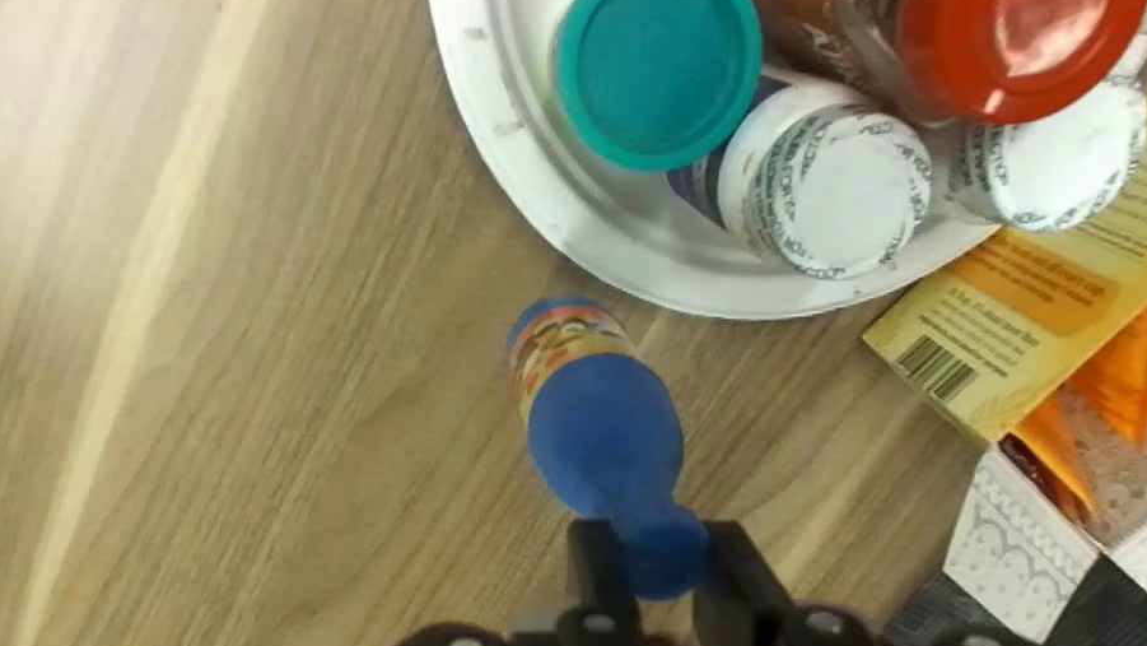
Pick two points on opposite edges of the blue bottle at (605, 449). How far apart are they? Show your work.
True span ≈ 3.2 cm
Endpoints: (535, 466), (681, 431)
Span in pixels = √((681 - 535)² + (466 - 431)²) = 150 px
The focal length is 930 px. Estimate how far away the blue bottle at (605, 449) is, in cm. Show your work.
Depth = focal length × true span / span in pixels = 930 × 3.2 / 150 = 19.8 cm
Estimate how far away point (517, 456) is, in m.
0.341
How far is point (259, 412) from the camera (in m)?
0.321
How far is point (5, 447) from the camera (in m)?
0.316
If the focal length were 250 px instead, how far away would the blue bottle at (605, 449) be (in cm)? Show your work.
Depth = focal length × true span / span in pixels = 250 × 3.2 / 150 = 5.3 cm
